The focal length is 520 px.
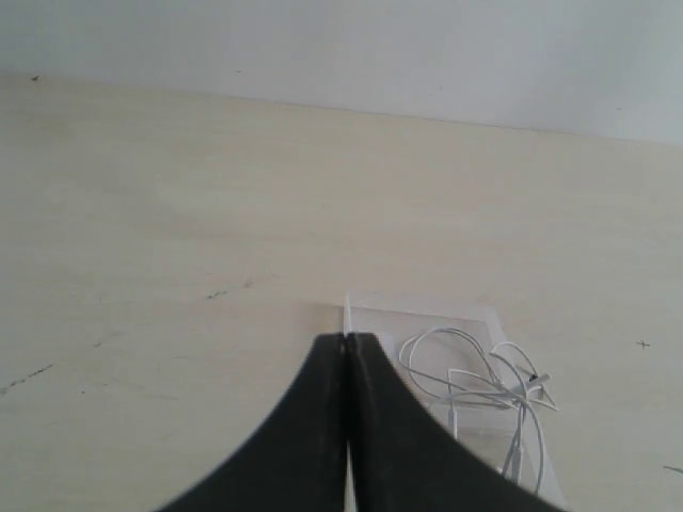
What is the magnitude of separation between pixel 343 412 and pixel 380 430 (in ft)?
0.051

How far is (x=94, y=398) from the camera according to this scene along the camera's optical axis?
0.296 meters

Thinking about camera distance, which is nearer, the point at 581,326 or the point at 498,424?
the point at 498,424

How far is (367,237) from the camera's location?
45.5 centimetres

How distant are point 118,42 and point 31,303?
0.365m

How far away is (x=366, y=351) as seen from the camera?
10.5cm

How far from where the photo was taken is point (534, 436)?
1.046ft

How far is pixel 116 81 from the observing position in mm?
624

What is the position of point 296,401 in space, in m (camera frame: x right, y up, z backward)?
(-0.007, -0.028, -0.086)

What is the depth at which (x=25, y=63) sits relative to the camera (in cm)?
60.4

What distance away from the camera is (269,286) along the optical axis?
0.388 m

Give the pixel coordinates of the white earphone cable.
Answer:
[470, 373]

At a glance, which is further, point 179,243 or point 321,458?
point 179,243

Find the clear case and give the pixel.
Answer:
(470, 321)

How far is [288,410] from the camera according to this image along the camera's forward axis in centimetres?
8.4

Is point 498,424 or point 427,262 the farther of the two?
point 427,262

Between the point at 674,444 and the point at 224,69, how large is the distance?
556 mm

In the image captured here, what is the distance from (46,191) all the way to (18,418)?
0.724ft

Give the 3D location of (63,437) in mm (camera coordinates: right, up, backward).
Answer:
(-143, -107, -275)
